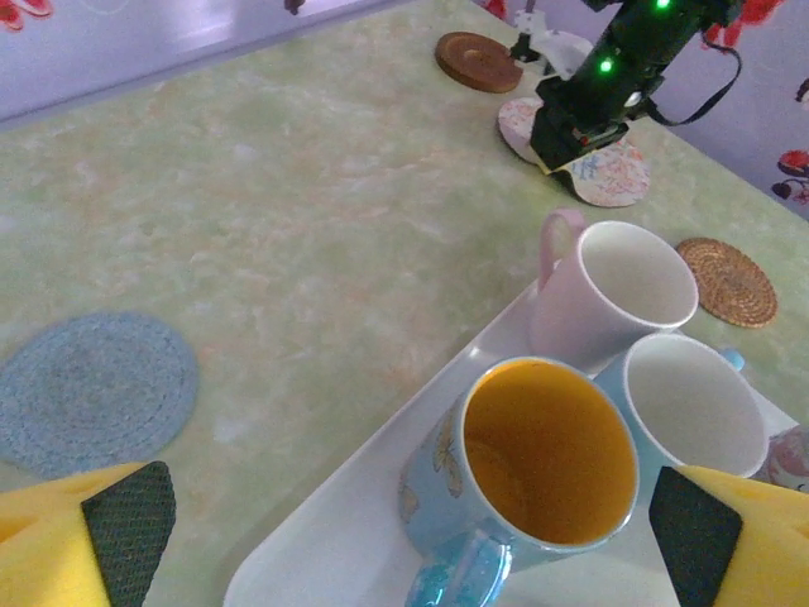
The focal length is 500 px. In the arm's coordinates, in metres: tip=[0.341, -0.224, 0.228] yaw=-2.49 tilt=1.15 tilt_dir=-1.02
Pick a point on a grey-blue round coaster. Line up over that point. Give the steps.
Grey-blue round coaster: pixel (95, 393)
Spot straight below the gripper: (325, 587)
Offset right in the image ≈ -0.145 m
Offset up in the image ≈ 0.092 m
Image right, in the arm's axes = (cos(yaw), sin(yaw)) = (cos(-2.49), sin(-2.49)) = (-0.795, -0.606)
Image up, in the arm's axes = (-sin(yaw), cos(yaw)) = (0.606, -0.795)
Move = offset right × image right + offset up × image up = -0.145 × (-0.795, -0.606) + 0.092 × (0.606, -0.795) = (0.171, 0.015) m
Target = tip + move = (0.341, -0.224) + (0.171, 0.015) = (0.512, -0.209) m
Length of the move = √(0.171² + 0.015²) = 0.172 m
Lined up to begin with (within 0.02 m)? 0.172 ≥ 0.02, so no
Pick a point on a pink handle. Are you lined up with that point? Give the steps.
Pink handle: pixel (547, 251)
Spot straight below the gripper: (325, 587)
Offset right in the image ≈ 0.137 m
Offset up in the image ≈ 0.220 m
Image right, in the arm's axes = (cos(yaw), sin(yaw)) = (cos(-2.49), sin(-2.49)) = (-0.795, -0.606)
Image up, in the arm's axes = (-sin(yaw), cos(yaw)) = (0.606, -0.795)
Move = offset right × image right + offset up × image up = 0.137 × (-0.795, -0.606) + 0.220 × (0.606, -0.795) = (0.024, -0.258) m
Target = tip + move = (0.341, -0.224) + (0.024, -0.258) = (0.365, -0.482) m
Length of the move = √(0.024² + (-0.258)²) = 0.259 m
Lined up (within 0.02 m)? 0.259 ≥ 0.02, so no
